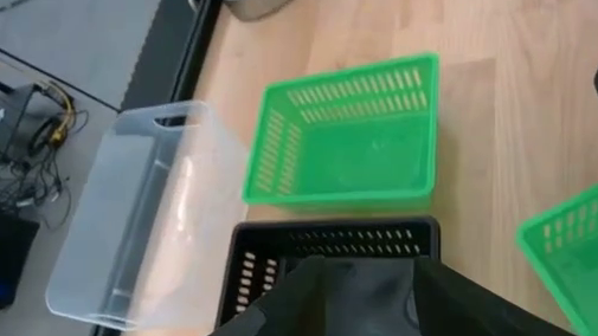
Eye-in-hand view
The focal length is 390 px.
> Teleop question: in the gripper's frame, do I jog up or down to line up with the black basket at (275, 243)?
down
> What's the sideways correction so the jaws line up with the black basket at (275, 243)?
0.059 meters left
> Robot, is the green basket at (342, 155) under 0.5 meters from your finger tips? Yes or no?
yes
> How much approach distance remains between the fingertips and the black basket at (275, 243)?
0.178 meters
